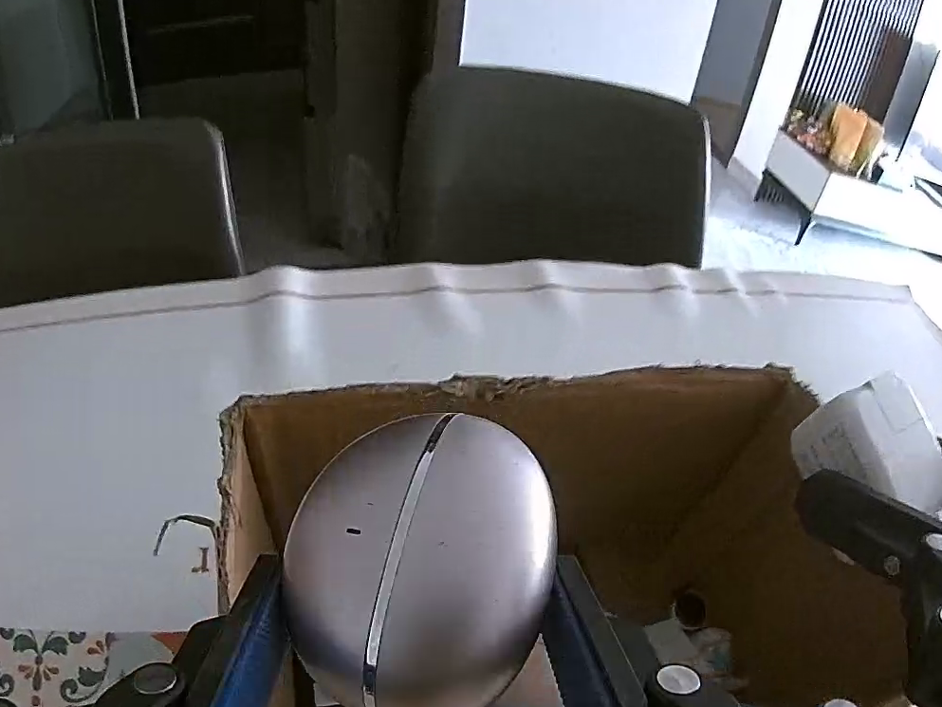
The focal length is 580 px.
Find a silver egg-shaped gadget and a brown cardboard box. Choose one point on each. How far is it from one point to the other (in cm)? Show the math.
Silver egg-shaped gadget: pixel (423, 541), depth: about 10.0 cm
Brown cardboard box: pixel (671, 473), depth: about 25.6 cm
Gap in the image plane: about 11.9 cm
Depth gap = 25.6 - 10.0 = 15.6 cm
Distance = sqrt(gap in the image plane^2 + depth gap^2) = sqrt(11.9^2 + 15.6^2) = 19.6 cm
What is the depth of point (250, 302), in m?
0.445
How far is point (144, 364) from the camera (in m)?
0.400
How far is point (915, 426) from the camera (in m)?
0.121
